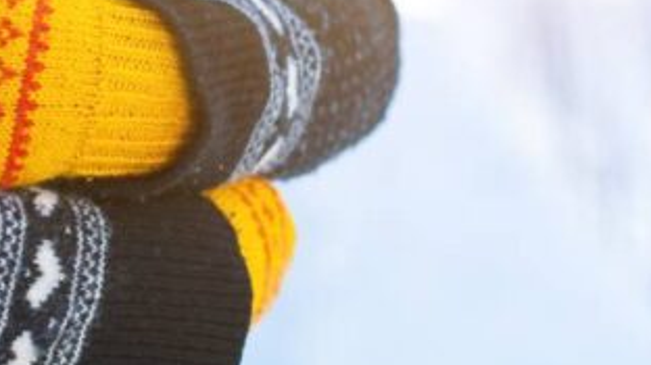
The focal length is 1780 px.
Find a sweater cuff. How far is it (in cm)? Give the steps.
Location: (211, 86)
Edges: (195, 190), (213, 1)
Size in the image = sqrt((213 - 195)**2 + (190 - 1)**2) = 190 px
Actual size ~ 9.0 cm
Distance from the camera = focal length * actual size / size in the image = 1780 * 9.0 / 190 = 84.3 cm
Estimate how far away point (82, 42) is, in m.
0.792
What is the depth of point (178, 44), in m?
0.833
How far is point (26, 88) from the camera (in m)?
0.776
